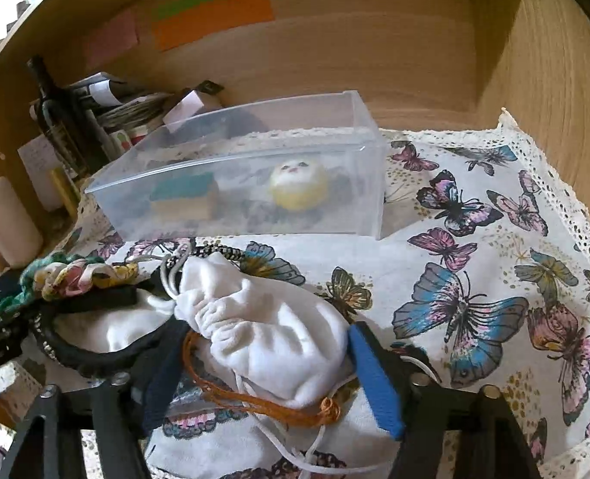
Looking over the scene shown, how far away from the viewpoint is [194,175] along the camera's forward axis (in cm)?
17.4

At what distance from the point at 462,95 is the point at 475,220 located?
285mm

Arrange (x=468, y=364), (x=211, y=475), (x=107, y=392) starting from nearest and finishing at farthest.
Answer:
(x=107, y=392)
(x=211, y=475)
(x=468, y=364)

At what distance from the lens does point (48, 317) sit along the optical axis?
102 millimetres

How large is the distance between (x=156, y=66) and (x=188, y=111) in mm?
147

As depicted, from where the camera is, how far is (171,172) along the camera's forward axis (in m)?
0.17

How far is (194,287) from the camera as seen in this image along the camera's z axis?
0.337 feet

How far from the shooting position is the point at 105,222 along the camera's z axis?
0.28m

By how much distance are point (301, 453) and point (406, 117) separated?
44.6 centimetres

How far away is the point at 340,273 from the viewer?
171 mm

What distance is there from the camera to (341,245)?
0.625 ft

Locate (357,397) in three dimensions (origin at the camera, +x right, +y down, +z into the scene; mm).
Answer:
(30, 70, 102)

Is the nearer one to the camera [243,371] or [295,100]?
[243,371]

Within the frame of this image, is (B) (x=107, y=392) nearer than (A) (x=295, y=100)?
Yes

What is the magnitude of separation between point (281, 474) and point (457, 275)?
5.59 inches

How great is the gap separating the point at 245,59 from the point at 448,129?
0.35 m

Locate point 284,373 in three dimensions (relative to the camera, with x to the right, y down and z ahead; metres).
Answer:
(-0.003, 0.048, 0.087)

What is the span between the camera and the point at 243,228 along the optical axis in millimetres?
208

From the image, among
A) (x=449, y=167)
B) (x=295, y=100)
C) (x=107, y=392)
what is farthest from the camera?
(x=295, y=100)

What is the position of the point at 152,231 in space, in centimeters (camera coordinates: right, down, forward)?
(-13.1, -0.9, 22.1)

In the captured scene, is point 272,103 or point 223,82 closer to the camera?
point 272,103

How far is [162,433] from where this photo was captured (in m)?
0.10

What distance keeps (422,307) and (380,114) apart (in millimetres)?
348
